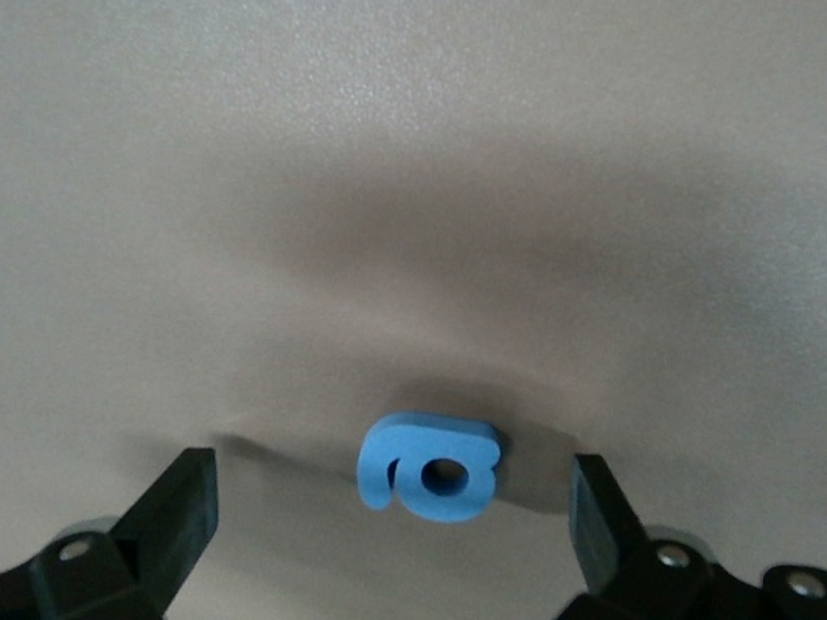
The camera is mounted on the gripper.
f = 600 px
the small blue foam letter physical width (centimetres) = 3.3
